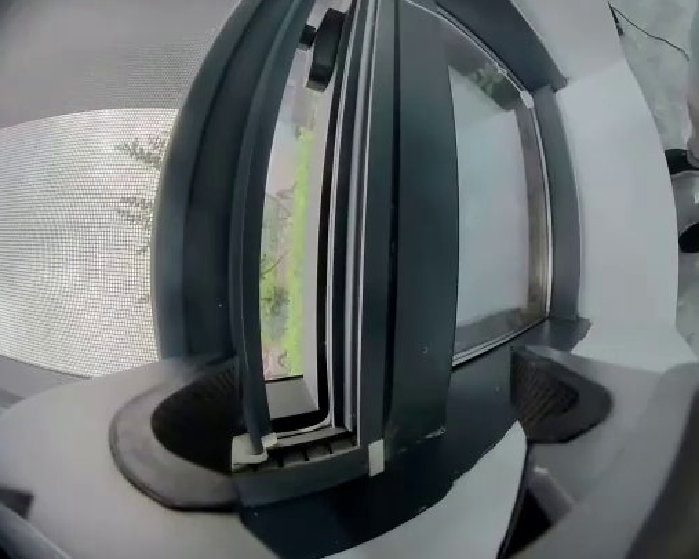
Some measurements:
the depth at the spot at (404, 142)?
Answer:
That's 4.7 inches.
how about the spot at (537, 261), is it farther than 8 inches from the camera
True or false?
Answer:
True
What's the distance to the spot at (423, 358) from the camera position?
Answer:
Approximately 5.6 inches.
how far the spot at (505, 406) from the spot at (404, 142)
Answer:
Somewhere around 10.9 inches.
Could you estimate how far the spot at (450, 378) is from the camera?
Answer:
Estimated at 6.2 inches.
